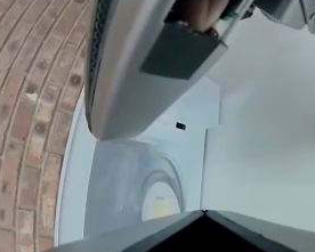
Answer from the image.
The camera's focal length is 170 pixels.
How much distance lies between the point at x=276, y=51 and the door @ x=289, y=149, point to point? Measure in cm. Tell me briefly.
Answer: approx 18.9 centimetres
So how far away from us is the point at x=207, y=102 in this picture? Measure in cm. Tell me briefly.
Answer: Roughly 32.5 centimetres.
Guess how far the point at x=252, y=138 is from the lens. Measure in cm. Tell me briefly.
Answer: The depth is 25.6 centimetres.
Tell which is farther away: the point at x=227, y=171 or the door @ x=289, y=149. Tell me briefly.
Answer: My answer is the point at x=227, y=171.
